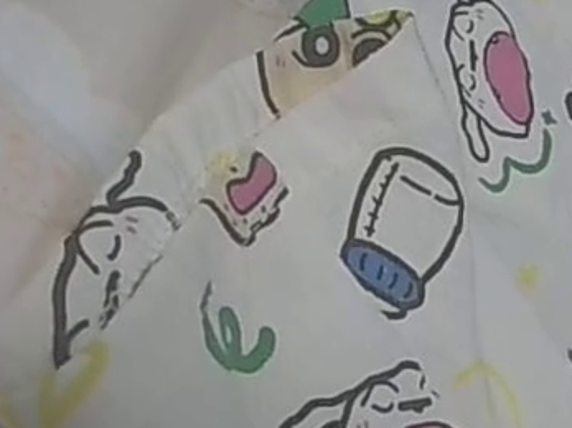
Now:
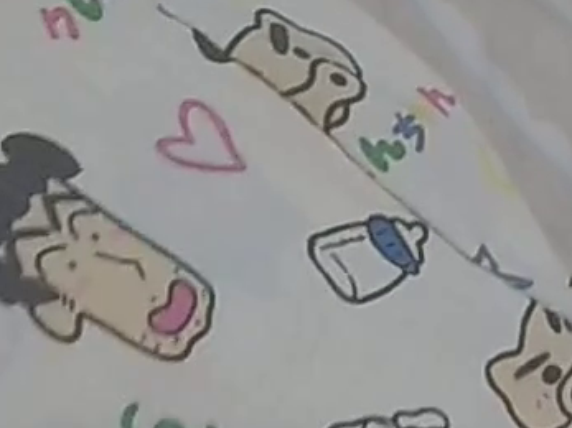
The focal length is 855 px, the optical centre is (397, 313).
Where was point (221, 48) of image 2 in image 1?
out of view
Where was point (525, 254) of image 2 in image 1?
out of view
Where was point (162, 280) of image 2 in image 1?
out of view
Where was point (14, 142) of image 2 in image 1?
out of view
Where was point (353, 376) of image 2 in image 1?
out of view
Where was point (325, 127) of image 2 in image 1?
out of view
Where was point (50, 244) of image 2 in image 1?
out of view
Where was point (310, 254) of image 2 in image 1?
out of view
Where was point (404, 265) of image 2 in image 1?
out of view
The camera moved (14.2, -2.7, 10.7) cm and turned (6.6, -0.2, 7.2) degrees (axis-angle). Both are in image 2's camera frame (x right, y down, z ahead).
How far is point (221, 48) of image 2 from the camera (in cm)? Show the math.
In image 1: out of view, so can't triangulate
Depth by eye ~ 22.3 cm
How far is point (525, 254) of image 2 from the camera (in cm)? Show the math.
In image 1: out of view, so can't triangulate
Depth by eye ~ 25.3 cm
